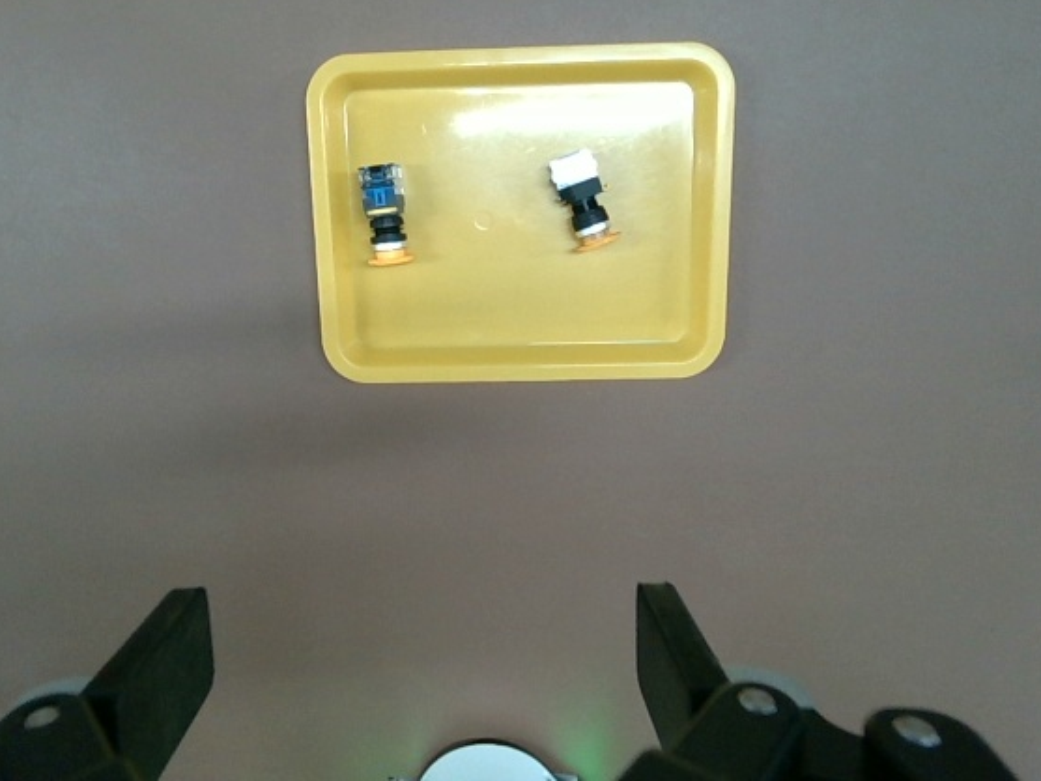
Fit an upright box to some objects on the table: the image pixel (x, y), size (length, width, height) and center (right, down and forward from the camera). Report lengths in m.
- yellow tray: [496, 288]; [0.329, 0.263, 0.024]; [0.001, -0.139, 0.583] m

